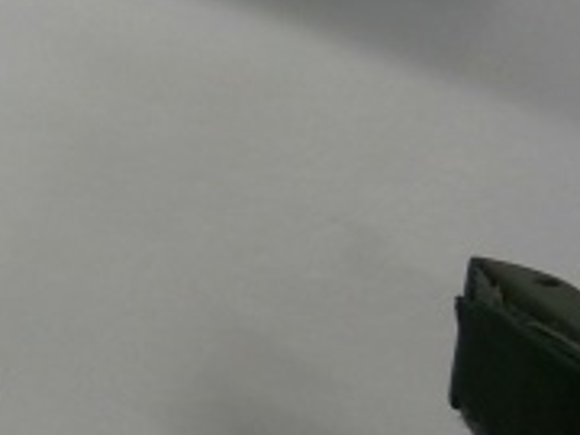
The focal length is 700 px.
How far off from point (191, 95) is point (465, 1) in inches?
3.22

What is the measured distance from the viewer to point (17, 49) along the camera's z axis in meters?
0.18

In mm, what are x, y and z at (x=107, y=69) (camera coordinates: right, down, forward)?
(-49, -40, 185)

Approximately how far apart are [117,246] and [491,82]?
106mm

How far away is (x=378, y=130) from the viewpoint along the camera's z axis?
18.4 centimetres

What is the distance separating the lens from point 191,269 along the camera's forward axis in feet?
0.52

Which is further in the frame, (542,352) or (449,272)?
(449,272)

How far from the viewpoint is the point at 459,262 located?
169 millimetres

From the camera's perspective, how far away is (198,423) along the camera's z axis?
0.14 metres

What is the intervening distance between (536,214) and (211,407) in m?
0.09

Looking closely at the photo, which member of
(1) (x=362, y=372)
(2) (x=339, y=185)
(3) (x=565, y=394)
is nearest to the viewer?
(3) (x=565, y=394)

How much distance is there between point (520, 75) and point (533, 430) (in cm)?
13.1

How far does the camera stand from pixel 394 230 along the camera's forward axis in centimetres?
17.1

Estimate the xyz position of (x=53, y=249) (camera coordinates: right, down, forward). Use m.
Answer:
(-0.055, 0.007, 0.158)

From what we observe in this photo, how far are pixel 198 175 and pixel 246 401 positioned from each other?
0.06 metres

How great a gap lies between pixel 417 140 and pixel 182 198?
0.06 meters

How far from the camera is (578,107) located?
19.5 centimetres

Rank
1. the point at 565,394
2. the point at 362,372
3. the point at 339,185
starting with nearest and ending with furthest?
the point at 565,394 < the point at 362,372 < the point at 339,185

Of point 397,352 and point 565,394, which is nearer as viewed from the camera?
point 565,394

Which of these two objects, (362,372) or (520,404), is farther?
(362,372)

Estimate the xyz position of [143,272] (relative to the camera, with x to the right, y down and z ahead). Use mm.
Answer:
(-34, 13, 158)

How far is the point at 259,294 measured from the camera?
159 millimetres

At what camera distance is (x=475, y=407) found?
9.9 cm
